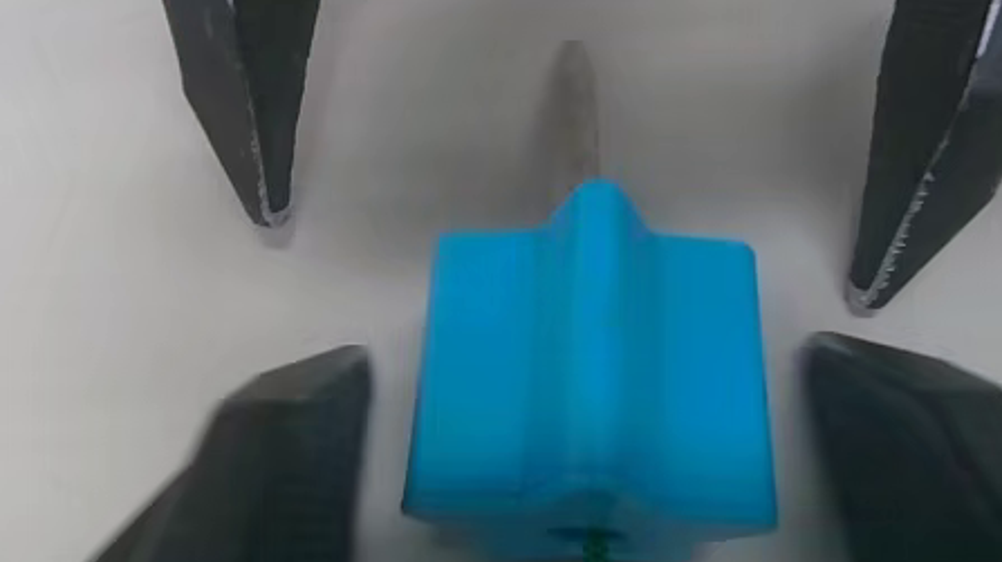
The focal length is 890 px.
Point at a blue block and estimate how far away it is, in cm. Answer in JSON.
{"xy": [592, 392], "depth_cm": 7.4}
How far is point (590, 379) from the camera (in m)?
0.075
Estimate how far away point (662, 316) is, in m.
0.084
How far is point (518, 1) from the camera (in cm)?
12.6
